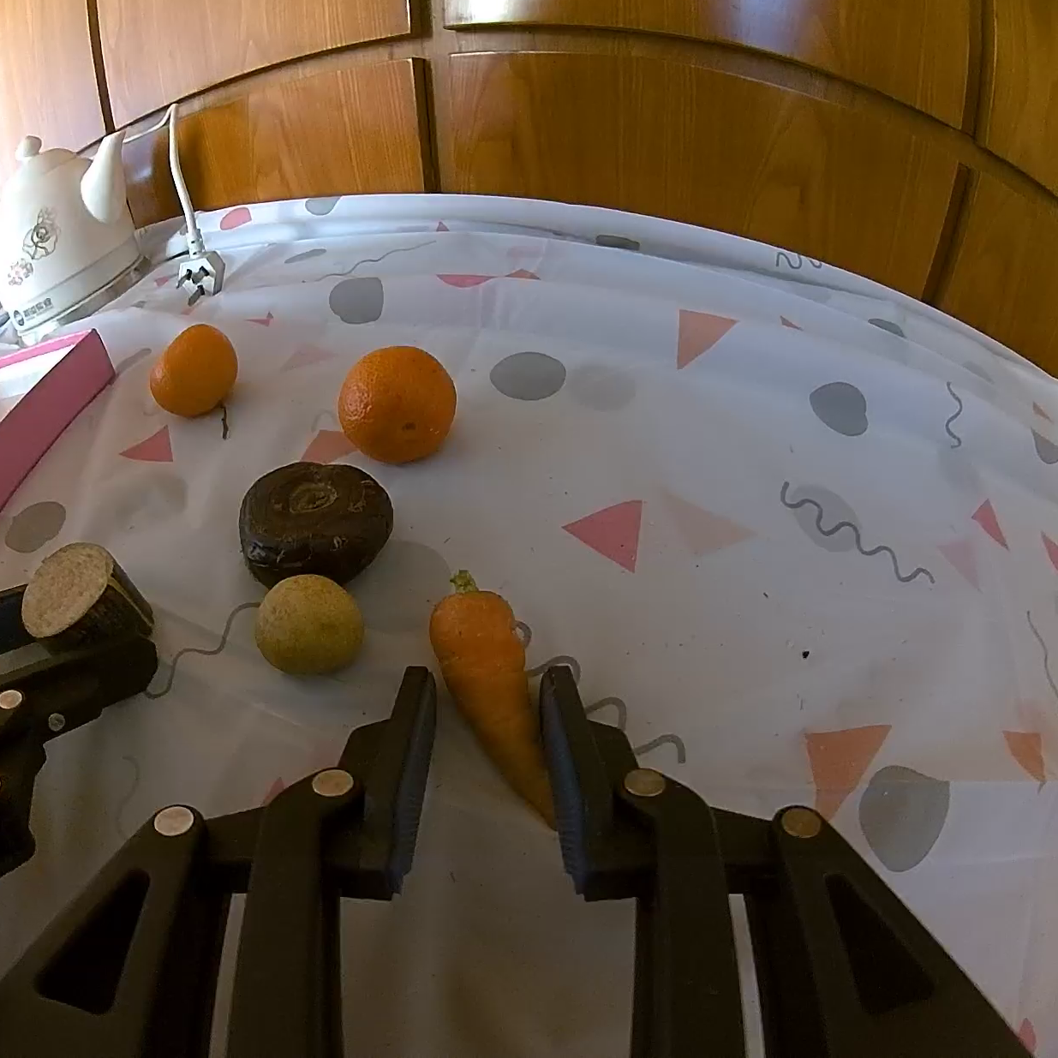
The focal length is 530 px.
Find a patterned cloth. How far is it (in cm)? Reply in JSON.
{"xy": [847, 560], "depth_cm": 14.3}
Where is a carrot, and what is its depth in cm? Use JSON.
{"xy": [476, 646], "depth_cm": 11.4}
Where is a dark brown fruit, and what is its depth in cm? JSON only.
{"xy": [309, 518], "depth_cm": 13.2}
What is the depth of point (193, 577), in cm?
14.3
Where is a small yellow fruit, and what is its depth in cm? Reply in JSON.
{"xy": [309, 626], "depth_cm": 11.4}
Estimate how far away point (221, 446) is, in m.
0.184
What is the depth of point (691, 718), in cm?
11.5
